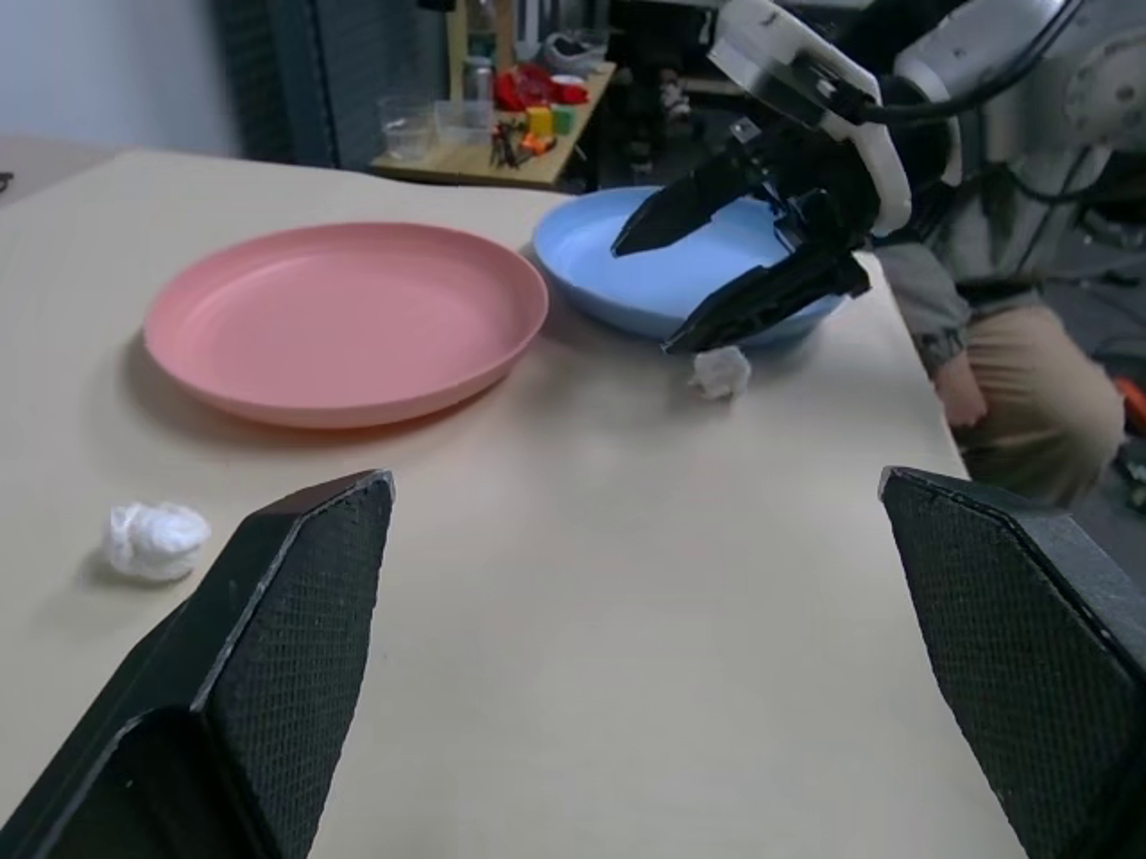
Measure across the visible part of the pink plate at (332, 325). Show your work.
Actual size ~ 18.4 cm
Edge pixels: (145, 325), (539, 325)
Size in the image = 539 - 145 = 394 px
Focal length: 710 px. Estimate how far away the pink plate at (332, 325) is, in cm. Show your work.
Distance = focal length * actual size / size in the image = 710 * 18.4 / 394 = 33.2 cm
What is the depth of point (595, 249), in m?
0.454
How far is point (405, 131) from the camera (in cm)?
114.4
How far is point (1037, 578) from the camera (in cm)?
6.8
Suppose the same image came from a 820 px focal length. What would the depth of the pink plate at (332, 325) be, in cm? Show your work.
Distance = focal length * actual size / size in the image = 820 * 18.4 / 394 = 38.3 cm
